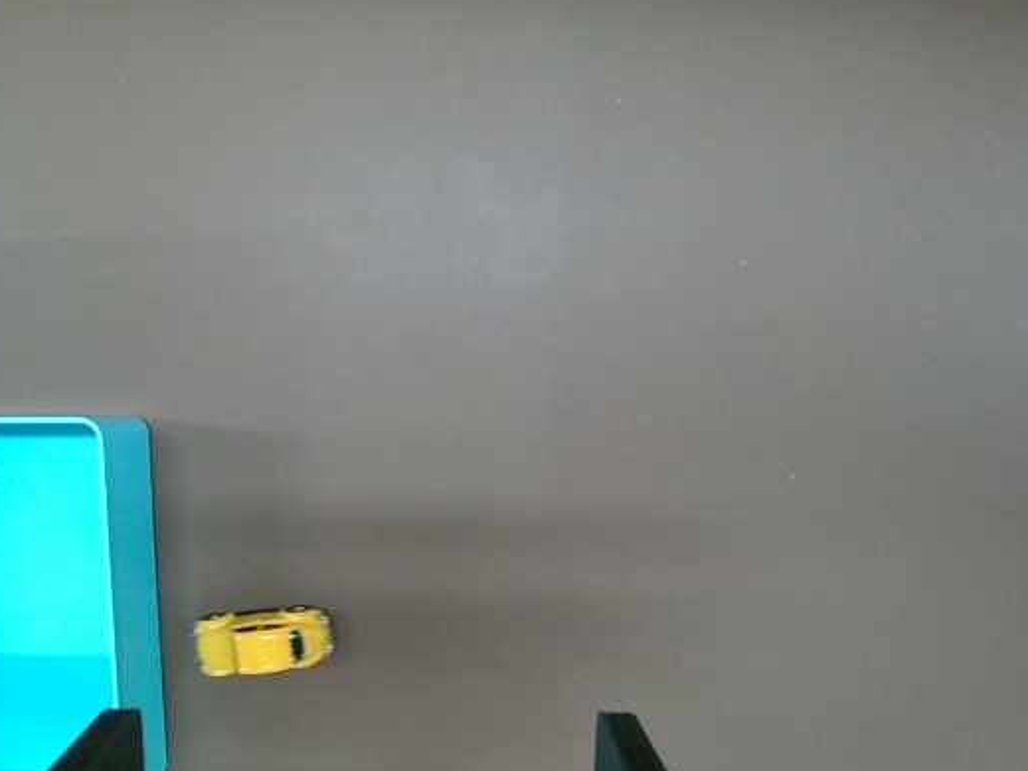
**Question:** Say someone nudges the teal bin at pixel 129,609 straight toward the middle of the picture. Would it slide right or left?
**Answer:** right

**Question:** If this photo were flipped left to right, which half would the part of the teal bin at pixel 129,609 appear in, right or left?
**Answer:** right

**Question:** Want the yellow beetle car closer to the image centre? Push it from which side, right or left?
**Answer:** left

